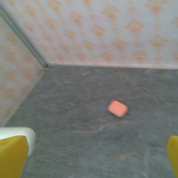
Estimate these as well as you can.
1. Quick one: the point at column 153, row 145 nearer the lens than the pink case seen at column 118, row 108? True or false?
True.
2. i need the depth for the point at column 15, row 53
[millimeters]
The point at column 15, row 53 sits 759 mm from the camera.
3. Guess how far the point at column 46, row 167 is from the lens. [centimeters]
The depth of the point at column 46, row 167 is 45.6 cm.
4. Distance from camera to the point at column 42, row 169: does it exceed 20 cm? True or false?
True.
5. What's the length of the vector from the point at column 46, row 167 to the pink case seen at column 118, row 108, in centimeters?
Measured point to point, the point at column 46, row 167 and the pink case seen at column 118, row 108 are 29.0 cm apart.
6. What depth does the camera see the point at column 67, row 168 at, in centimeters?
The point at column 67, row 168 has a depth from the camera of 42.8 cm.
